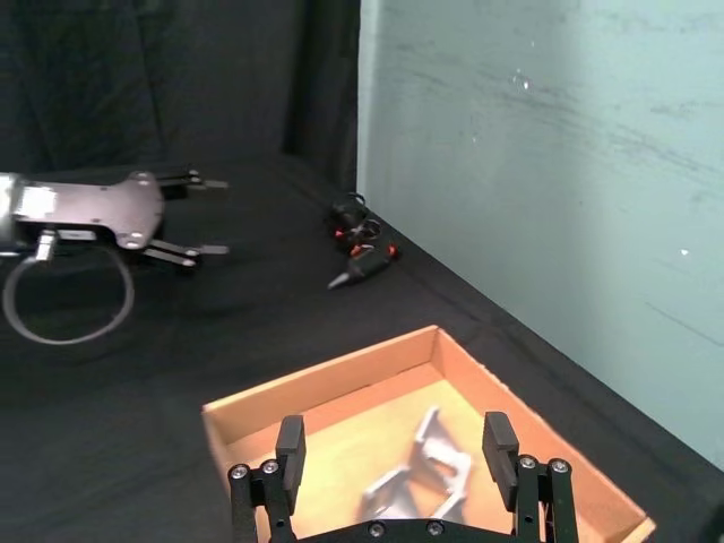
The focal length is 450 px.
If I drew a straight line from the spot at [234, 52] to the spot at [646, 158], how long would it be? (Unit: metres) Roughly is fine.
0.71

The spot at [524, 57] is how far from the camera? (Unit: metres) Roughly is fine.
0.70

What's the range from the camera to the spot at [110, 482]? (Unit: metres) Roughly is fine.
0.28

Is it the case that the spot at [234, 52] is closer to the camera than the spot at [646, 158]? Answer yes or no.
No

